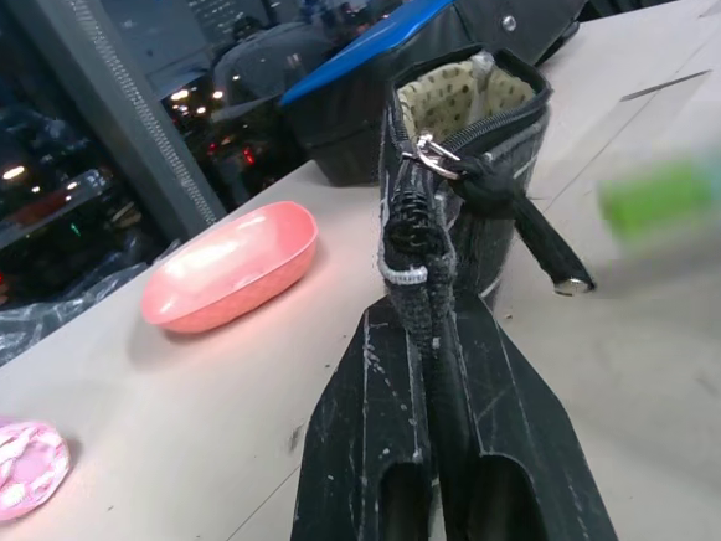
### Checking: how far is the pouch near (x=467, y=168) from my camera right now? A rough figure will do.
10cm.

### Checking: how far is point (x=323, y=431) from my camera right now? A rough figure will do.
6cm.

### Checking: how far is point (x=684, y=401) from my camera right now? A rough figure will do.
17cm.

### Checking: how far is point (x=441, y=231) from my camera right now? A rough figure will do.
8cm.

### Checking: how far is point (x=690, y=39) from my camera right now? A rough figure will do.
47cm.

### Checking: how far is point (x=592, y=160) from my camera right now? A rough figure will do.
35cm.

